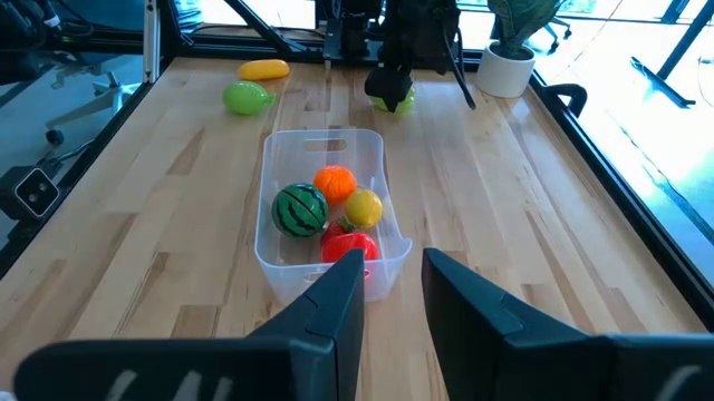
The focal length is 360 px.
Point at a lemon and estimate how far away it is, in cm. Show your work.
Location: (364, 207)
Endpoints: (350, 196), (376, 222)
Apparent size = sqrt((376 - 350)**2 + (222 - 196)**2) = 37 px
Physical size ~ 4.2 cm
Depth = focal length * physical size / apparent size = 360 * 4.2 / 37 = 40.9 cm
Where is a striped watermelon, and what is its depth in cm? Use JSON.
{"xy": [299, 211], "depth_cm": 38.7}
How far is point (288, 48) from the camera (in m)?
0.73
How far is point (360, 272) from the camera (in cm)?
8.8
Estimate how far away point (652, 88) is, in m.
2.50
